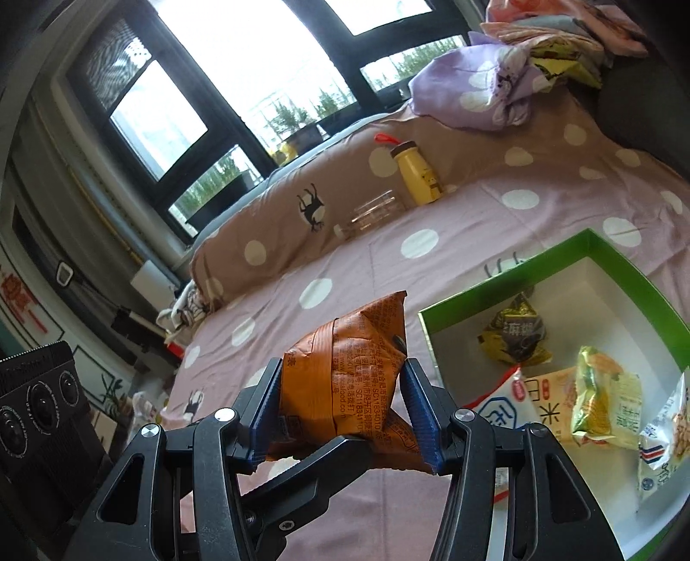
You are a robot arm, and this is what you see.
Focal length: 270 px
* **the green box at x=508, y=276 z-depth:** 0.202 m.
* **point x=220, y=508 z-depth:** 0.040 m.
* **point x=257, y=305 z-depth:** 0.585 m.
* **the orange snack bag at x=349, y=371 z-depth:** 0.094 m.
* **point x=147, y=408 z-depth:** 0.755 m.
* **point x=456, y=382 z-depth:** 0.225 m.
